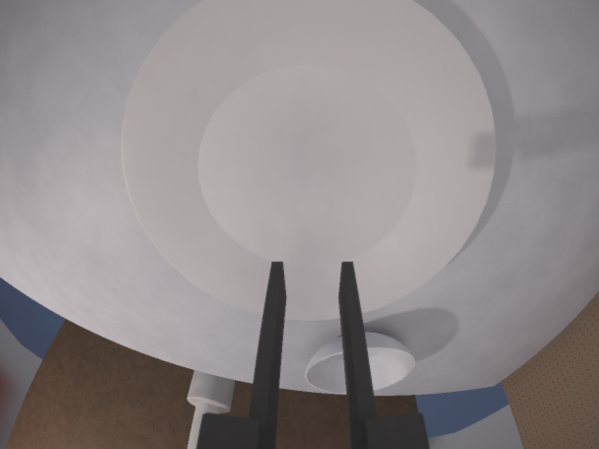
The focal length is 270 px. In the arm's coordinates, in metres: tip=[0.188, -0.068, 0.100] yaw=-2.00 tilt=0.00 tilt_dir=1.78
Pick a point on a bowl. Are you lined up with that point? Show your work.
Bowl: pixel (380, 361)
Going straight down, the gripper lands at: (312, 190)
Offset right in the picture: about 0.086 m
Offset up in the picture: about -0.234 m
Picture right, in the arm's axes = (cos(yaw), sin(yaw)) = (cos(-2.00), sin(-2.00)) = (-0.416, -0.909)
Picture up, in the arm's axes = (-sin(yaw), cos(yaw)) = (0.909, -0.416)
Move = offset right * picture right + offset up * picture up = 0.086 * (-0.416, -0.909) + (-0.234) * (0.909, -0.416) = (-0.248, 0.019) m
Goal = tip + move = (0.188, -0.068) + (-0.248, 0.019) = (-0.060, -0.049) m
Distance to move = sqrt((-0.248)^2 + 0.019^2) = 0.249 m
Lined up (within 0.02 m)? 0.249 >= 0.02, so no
